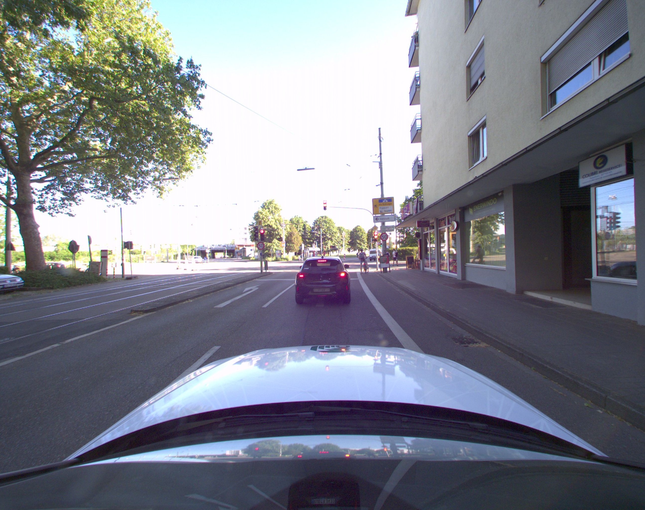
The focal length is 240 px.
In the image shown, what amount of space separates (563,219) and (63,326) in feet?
43.1

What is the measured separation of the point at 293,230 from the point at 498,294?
195 feet

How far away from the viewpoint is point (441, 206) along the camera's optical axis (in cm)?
1037

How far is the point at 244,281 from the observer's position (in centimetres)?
1307

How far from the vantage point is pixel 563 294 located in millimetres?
6136

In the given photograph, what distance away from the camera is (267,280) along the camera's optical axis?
13.8 metres

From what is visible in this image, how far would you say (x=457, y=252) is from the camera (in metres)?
10.9

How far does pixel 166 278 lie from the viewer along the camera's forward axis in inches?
675

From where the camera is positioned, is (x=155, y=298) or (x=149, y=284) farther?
(x=149, y=284)

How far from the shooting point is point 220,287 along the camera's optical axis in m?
10.6

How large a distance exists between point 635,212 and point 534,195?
324 centimetres

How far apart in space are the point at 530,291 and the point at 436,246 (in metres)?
7.19

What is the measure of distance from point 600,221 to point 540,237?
228cm

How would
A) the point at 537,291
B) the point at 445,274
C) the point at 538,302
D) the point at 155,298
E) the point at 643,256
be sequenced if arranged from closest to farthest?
the point at 643,256 → the point at 538,302 → the point at 537,291 → the point at 155,298 → the point at 445,274

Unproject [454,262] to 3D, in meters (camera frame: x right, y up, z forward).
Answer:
(6.09, -0.41, 11.50)

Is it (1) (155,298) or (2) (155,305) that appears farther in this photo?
(1) (155,298)

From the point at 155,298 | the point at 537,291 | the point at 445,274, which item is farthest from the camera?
the point at 445,274

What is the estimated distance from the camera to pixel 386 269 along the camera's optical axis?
70.0 feet

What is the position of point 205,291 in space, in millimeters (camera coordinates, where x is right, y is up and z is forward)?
(-4758, -1462, 9429)

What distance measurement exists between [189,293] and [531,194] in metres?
11.4

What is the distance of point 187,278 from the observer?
54.6ft

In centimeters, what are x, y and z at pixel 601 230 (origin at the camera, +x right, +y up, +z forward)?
(542, 45, 477)
